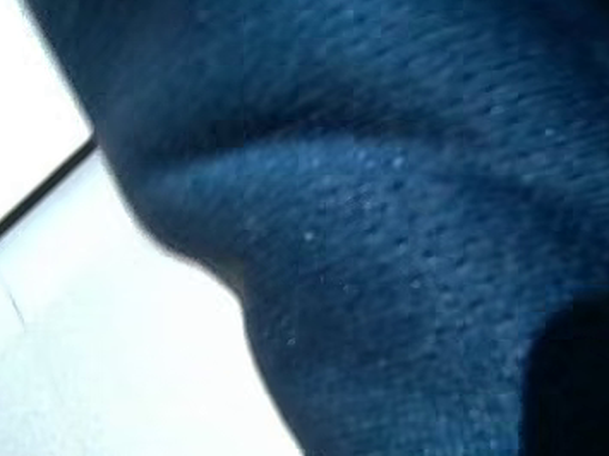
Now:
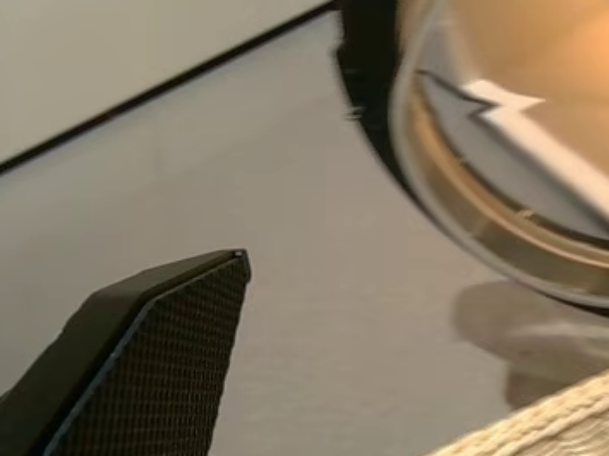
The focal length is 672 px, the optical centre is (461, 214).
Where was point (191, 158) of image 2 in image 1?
[44, 294]
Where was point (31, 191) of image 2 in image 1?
out of view
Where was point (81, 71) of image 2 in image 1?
out of view
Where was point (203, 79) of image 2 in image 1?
[35, 207]
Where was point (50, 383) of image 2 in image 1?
on the gripper
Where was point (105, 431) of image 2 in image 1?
on the gripper
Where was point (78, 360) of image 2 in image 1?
on the gripper
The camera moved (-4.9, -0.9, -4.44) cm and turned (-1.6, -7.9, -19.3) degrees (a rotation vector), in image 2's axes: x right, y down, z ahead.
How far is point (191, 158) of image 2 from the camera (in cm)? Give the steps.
Match in image 1: (44, 294)
Lens distortion: too large to triangulate
Depth: about 142.3 cm
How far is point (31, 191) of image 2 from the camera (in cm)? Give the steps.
Match in image 1: out of view, so can't triangulate
Depth: about 153.9 cm
